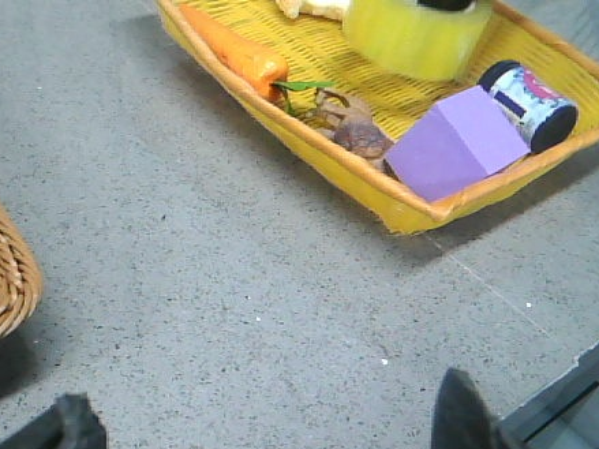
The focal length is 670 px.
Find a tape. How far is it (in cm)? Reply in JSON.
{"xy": [419, 30], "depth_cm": 51.9}
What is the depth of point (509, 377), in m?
0.399
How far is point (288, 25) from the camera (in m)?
0.652
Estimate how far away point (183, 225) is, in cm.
45.8
